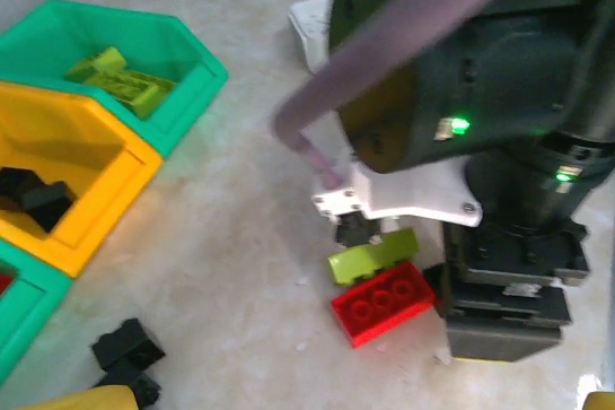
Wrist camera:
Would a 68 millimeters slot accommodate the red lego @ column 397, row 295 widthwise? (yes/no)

yes

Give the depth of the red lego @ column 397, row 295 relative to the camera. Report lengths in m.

0.30 meters

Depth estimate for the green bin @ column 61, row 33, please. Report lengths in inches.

17 inches

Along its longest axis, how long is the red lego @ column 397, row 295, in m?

0.06 meters

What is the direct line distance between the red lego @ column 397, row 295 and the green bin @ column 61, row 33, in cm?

42 centimeters

